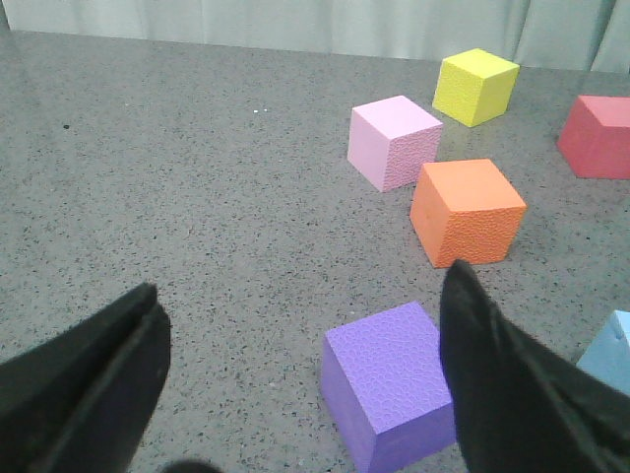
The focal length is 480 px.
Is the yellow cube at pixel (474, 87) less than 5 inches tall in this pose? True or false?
true
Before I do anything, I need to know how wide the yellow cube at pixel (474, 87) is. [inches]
approximately 3.5 inches
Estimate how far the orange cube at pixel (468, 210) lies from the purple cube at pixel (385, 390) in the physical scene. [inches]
approximately 6.3 inches
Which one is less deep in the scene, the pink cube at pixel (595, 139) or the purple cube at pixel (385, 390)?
the purple cube
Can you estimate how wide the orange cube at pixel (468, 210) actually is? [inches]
approximately 3.7 inches
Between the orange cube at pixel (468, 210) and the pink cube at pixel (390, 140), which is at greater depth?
the pink cube
